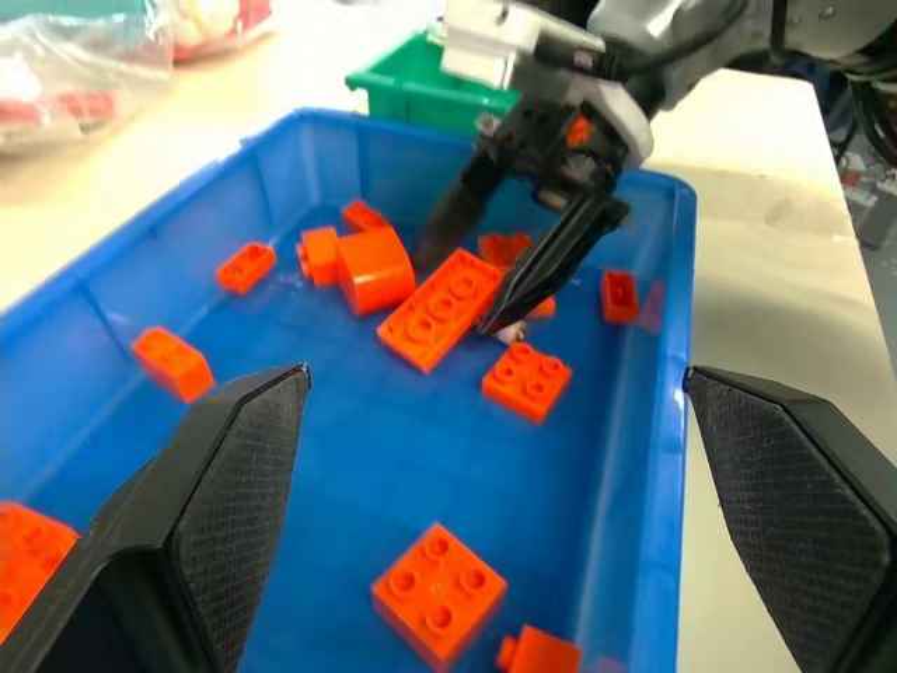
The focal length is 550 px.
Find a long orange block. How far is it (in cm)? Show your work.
Position in the image: (170, 361)
Edges: (159, 383), (187, 344)
Apparent size = √((187 - 159)² + (383 - 344)²) = 48 px
Physical size ≈ 2.1 cm
Distance = focal length × physical size / apparent size = 550 × 2.1 / 48 = 24.1 cm
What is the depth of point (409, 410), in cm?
24.1
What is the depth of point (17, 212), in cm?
35.4
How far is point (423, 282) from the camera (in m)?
0.289
